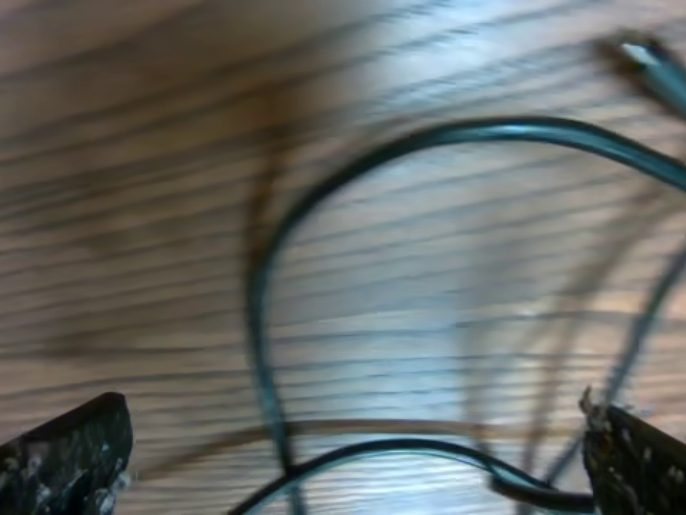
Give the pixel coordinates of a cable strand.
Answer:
(408, 451)

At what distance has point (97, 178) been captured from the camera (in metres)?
0.116

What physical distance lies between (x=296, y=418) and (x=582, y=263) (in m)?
0.098

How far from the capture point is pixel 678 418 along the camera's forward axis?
0.153 meters

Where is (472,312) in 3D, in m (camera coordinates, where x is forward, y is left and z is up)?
(0.134, -0.038, -0.016)

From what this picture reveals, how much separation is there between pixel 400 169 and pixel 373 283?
0.107ft

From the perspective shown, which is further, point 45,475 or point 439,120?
point 439,120

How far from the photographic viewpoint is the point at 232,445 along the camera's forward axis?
0.492 ft

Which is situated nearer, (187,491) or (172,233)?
(172,233)

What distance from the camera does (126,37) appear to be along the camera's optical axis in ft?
0.342

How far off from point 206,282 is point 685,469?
110mm

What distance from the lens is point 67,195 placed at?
0.117 meters

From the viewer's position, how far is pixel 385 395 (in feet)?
0.473

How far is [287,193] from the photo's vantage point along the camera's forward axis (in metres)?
0.119

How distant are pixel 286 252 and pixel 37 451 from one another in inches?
2.73

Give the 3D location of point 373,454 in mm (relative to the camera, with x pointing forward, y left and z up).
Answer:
(152, -10, -65)

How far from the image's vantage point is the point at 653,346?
5.54 inches

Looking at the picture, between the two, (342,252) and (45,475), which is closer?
(45,475)
